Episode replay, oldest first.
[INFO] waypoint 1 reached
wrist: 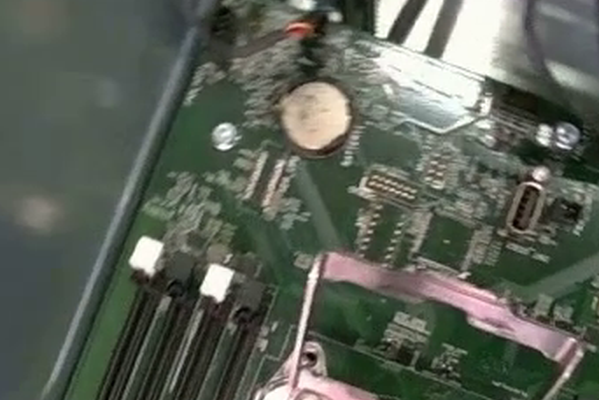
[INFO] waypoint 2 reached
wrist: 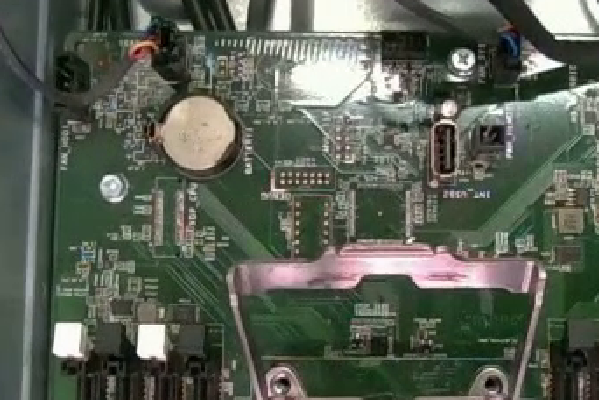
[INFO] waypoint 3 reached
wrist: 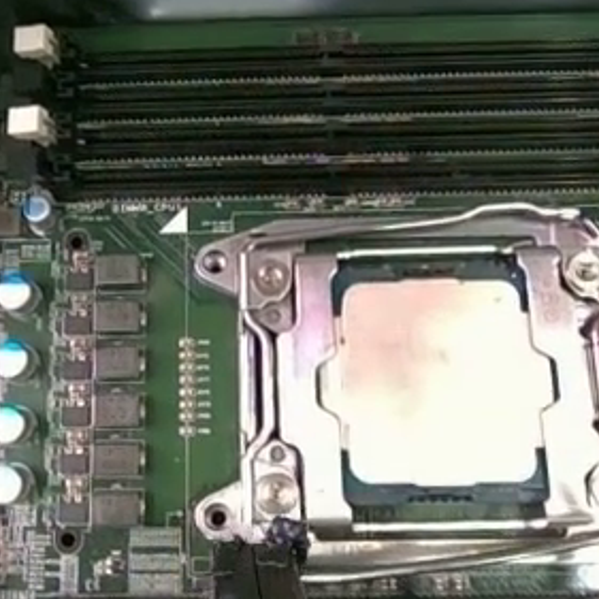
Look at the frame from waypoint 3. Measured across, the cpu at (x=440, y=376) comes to 4.9 cm.
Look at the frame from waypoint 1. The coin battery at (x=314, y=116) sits 20.1 cm from the camera.
